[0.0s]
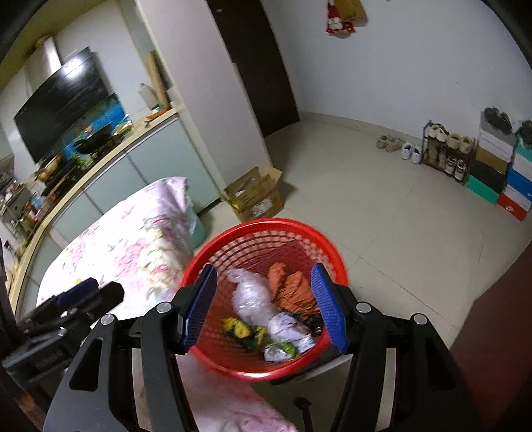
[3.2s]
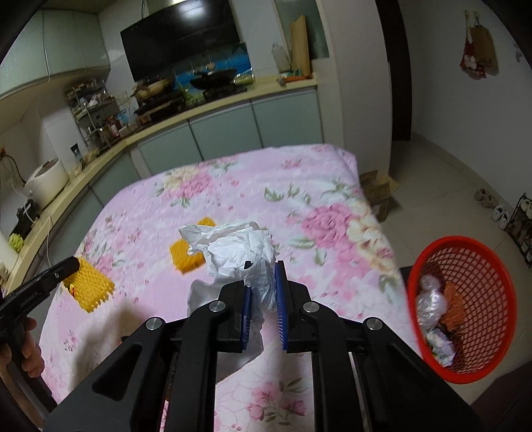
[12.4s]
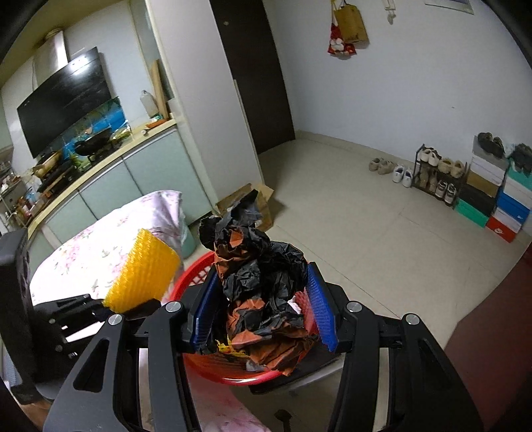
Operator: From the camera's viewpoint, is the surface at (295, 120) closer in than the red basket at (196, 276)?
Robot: no
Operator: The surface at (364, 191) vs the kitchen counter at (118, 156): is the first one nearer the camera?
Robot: no
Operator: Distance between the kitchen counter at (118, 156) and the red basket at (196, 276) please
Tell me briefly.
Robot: About 1095 mm.
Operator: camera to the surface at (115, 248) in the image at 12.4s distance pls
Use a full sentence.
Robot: The surface at (115, 248) in the image at 12.4s sits about 354 mm away.
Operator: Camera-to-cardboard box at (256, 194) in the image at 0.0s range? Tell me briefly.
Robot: Roughly 1110 mm.
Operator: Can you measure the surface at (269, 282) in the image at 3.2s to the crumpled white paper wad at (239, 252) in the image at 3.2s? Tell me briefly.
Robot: They're about 25 mm apart.
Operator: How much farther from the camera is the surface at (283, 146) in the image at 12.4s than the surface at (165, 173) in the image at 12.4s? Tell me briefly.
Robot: 1079 mm.
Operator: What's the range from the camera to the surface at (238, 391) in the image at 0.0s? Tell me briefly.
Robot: I'd estimate 171 mm.
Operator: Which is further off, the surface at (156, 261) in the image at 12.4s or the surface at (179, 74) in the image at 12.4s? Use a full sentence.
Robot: The surface at (179, 74) in the image at 12.4s is the more distant one.
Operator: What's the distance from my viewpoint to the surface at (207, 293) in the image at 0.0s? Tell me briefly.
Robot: I'd estimate 99 mm.
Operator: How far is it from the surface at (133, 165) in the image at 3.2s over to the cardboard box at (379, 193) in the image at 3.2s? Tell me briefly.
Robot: The distance is about 1459 mm.
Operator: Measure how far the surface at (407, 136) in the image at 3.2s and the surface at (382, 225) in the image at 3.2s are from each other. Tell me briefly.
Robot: 1561 mm or so.
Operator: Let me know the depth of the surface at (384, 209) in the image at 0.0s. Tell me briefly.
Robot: 1020 mm from the camera.
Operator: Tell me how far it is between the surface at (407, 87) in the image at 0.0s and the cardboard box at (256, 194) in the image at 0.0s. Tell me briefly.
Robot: About 1422 mm apart.
